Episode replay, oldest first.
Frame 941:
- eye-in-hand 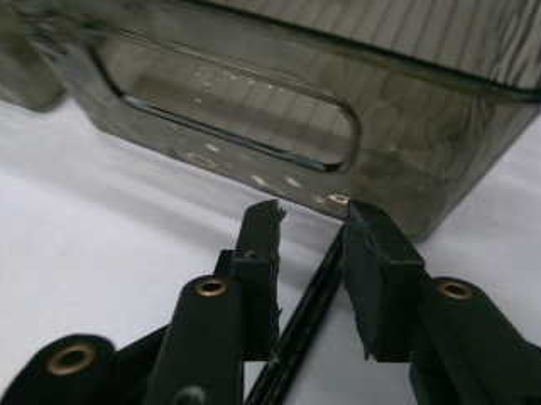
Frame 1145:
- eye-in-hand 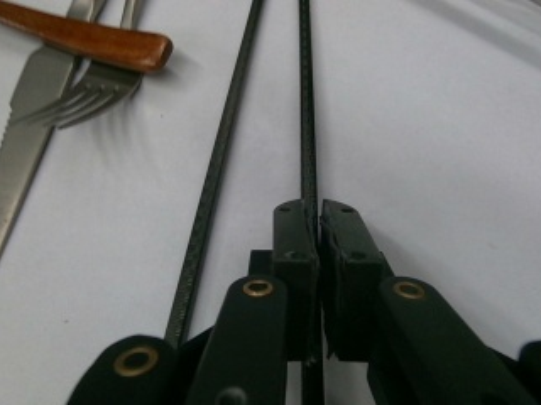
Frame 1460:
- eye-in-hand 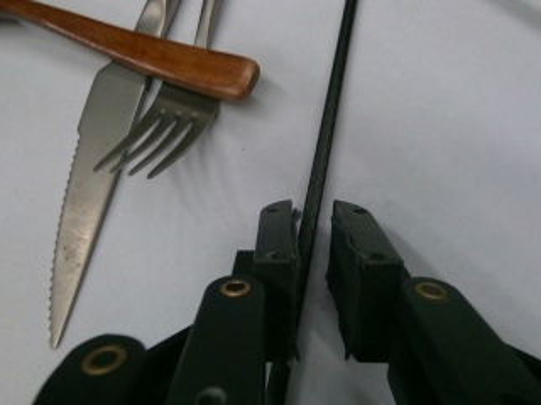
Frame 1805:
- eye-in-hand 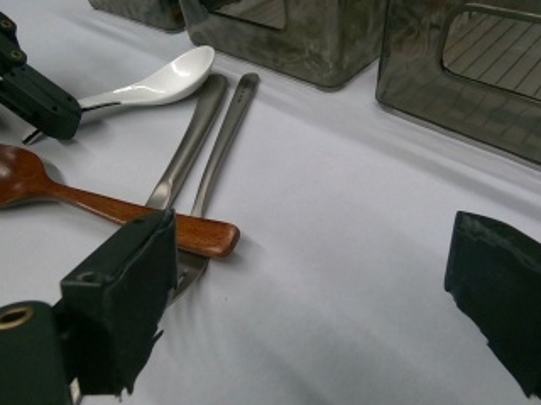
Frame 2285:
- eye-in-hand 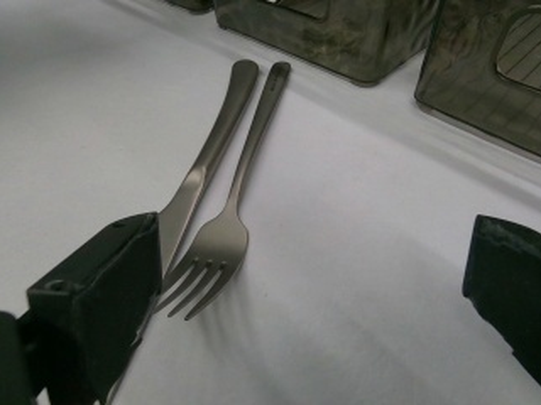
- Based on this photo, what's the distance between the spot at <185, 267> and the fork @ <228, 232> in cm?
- 2.4 cm.
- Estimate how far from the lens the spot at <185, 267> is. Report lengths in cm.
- 14.5 cm.
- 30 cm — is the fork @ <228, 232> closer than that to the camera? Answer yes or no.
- Yes.
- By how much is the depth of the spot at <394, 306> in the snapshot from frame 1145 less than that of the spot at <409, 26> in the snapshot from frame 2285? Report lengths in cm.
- 15.2 cm.
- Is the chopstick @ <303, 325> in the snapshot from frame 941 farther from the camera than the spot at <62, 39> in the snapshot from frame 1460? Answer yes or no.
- No.
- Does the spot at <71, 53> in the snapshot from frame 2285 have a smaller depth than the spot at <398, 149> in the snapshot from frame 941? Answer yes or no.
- No.
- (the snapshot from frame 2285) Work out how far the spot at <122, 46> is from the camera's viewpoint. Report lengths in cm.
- 28.3 cm.
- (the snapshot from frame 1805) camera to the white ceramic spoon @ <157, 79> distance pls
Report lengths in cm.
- 24.8 cm.
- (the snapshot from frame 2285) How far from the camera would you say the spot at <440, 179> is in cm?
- 16.9 cm.
